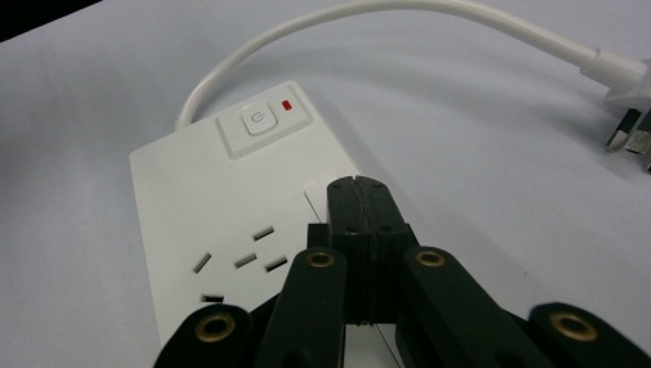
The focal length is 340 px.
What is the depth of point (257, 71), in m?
0.206
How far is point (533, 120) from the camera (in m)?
0.154
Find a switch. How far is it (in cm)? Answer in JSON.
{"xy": [258, 121], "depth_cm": 14.3}
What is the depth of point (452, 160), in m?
0.150
